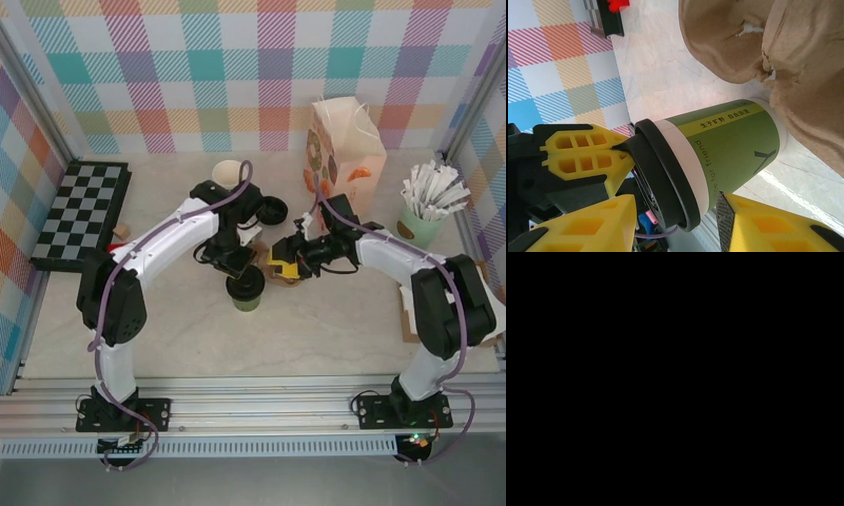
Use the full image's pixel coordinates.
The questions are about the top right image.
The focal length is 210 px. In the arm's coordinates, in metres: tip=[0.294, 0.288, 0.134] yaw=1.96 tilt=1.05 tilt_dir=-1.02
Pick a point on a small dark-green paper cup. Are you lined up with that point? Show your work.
Small dark-green paper cup: pixel (728, 147)
Spot straight below the gripper: (828, 124)
Offset right in the picture ≈ -0.026 m
Offset up in the picture ≈ -0.010 m
Picture right, in the arm's axes = (cos(yaw), sin(yaw)) = (cos(1.96), sin(1.96)) = (-0.379, 0.925)
Picture up, in the arm's axes = (-sin(yaw), cos(yaw)) = (-0.925, -0.379)
Move = offset right × picture right + offset up × picture up = -0.026 × (-0.379, 0.925) + (-0.010) × (-0.925, -0.379) = (0.019, -0.020) m
New position = tip + move = (0.294, 0.288) + (0.019, -0.020) = (0.313, 0.268) m
Distance to move = √(0.019² + (-0.020)²) = 0.028 m
Lined up (within 0.02 m)? 0.028 ≥ 0.02, so no
